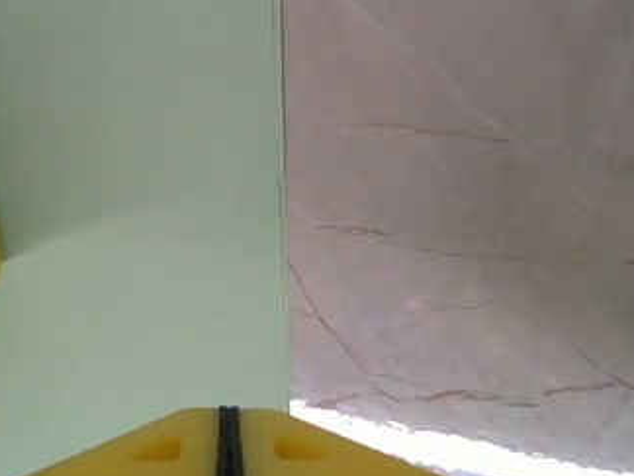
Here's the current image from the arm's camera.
Between pixel x=468, y=138 and pixel x=210, y=224, the more distant from the lens is pixel x=210, y=224.
As the crow flies, pixel x=42, y=83 to pixel x=400, y=236 is 7.1 cm.
The real-world distance between pixel x=599, y=359 and pixel x=210, y=224 is approximately 6.4 cm.
Of pixel x=42, y=83 and pixel x=599, y=359, the one farther from the camera is pixel x=42, y=83.
Pixel x=474, y=332 has a depth from the camera of 12.0 cm.
The distance from pixel x=474, y=332 to pixel x=468, y=138 is 2.9 cm.
